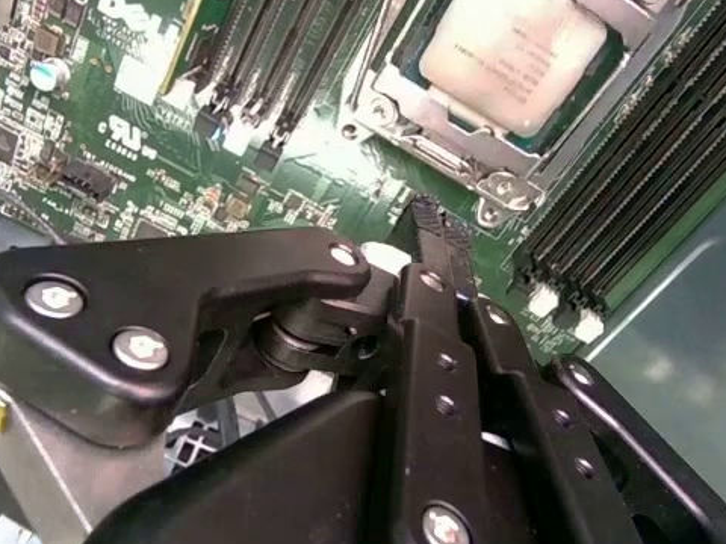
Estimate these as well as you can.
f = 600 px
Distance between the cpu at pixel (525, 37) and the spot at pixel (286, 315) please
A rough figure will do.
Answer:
4 in
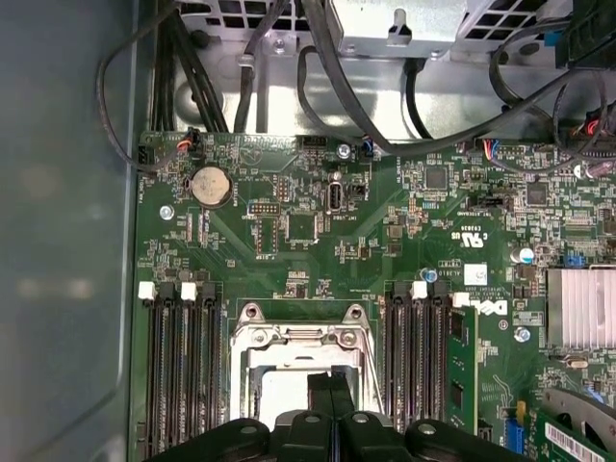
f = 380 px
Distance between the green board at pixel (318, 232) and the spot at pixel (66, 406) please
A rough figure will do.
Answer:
5 in
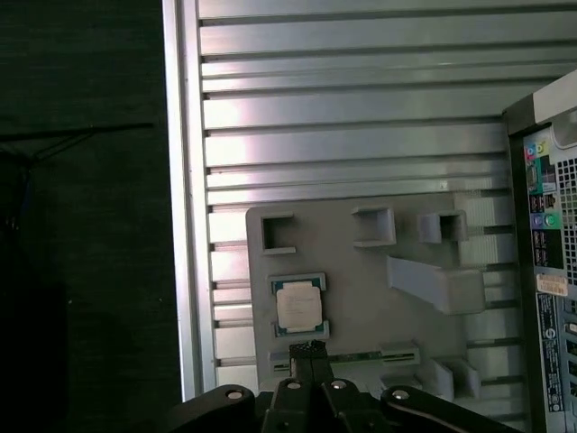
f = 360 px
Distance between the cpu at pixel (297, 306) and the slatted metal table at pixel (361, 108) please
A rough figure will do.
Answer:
8 in
